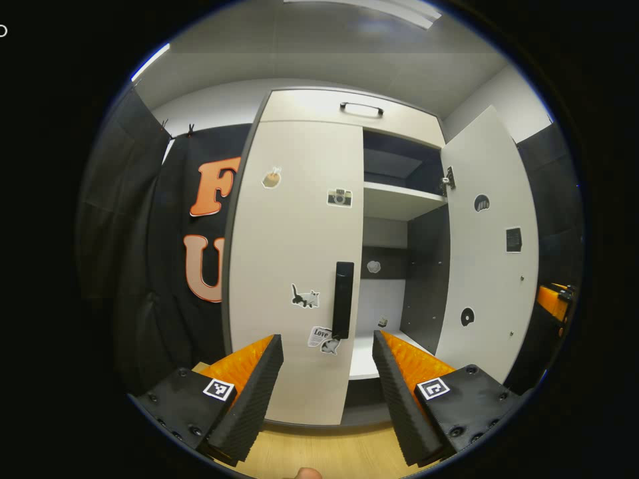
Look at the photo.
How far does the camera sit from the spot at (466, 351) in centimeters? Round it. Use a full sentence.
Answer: The photo places the spot at (466, 351) at a depth of 30 centimeters.
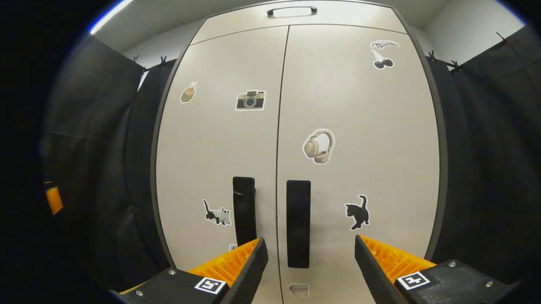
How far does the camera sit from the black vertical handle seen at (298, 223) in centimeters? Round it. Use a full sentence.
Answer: The photo places the black vertical handle seen at (298, 223) at a depth of 21 centimeters.
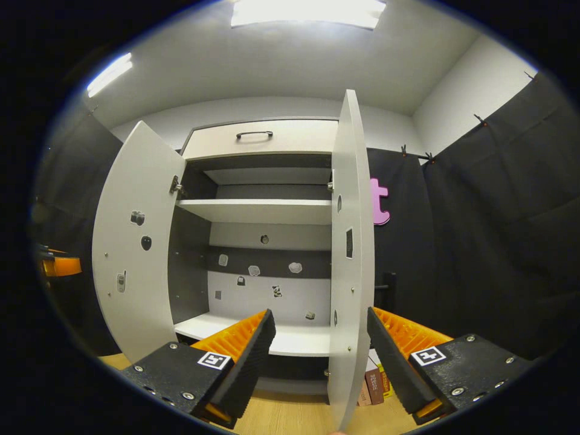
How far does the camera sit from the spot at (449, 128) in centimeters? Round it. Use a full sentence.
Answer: The photo places the spot at (449, 128) at a depth of 98 centimeters.
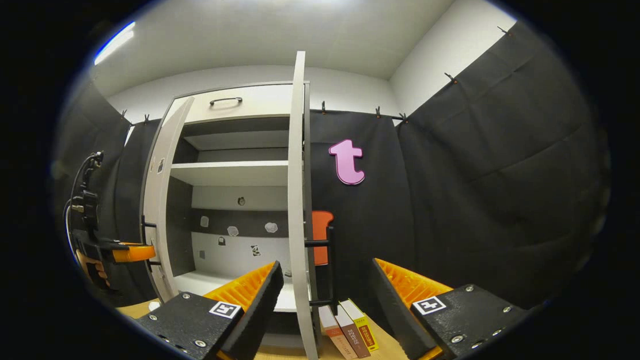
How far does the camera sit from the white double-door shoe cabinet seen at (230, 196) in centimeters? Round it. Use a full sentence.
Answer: The photo places the white double-door shoe cabinet seen at (230, 196) at a depth of 69 centimeters.
